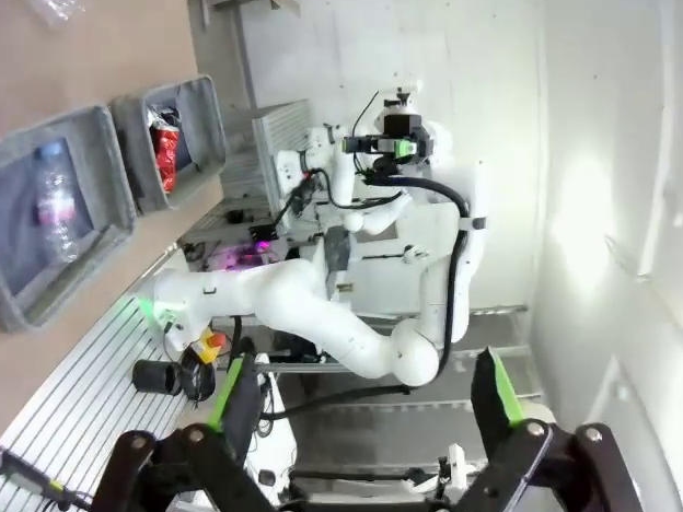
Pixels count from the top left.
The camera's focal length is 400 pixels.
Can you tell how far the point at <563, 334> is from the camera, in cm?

275.2 cm

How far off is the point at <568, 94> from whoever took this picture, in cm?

240.8 cm

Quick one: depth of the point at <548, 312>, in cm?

309.9 cm

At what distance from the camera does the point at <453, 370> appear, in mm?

3291 mm

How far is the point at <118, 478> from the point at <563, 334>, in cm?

326.8 cm

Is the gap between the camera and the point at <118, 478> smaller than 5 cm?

nope

